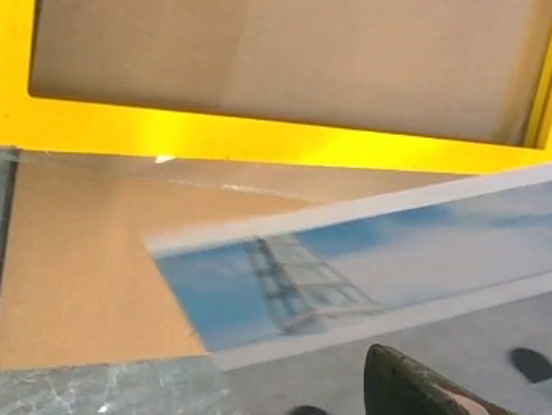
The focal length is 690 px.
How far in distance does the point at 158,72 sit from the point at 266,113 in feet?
0.234

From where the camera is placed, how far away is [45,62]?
0.276m

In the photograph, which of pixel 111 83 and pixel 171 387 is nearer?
pixel 111 83

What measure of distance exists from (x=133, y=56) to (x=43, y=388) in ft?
0.532

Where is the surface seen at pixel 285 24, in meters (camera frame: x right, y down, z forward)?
(0.003, -0.092, 0.363)

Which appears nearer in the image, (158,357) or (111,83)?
(111,83)

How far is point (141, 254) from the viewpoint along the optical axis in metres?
0.332

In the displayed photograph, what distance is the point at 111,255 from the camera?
32.0cm

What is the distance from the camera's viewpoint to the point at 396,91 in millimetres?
438

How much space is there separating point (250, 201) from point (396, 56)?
13.2 cm

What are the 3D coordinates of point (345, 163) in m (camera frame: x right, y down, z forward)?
(0.036, -0.023, 0.392)

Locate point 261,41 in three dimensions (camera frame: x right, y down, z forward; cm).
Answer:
(-0.9, -8.2, 35.4)

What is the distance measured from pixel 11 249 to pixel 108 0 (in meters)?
0.113

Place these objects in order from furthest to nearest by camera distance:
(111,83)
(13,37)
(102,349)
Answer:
(102,349), (111,83), (13,37)

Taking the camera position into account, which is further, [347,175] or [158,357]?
[347,175]

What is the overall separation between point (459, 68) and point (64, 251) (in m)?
0.295

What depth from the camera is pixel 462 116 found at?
1.615 ft

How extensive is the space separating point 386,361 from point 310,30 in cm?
26.9

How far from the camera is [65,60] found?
0.283 meters

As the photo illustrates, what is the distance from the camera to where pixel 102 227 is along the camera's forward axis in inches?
12.31

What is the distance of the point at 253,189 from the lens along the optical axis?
1.225 ft

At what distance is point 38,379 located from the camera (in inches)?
12.23

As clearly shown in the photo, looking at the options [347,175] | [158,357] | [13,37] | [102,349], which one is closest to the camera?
[13,37]
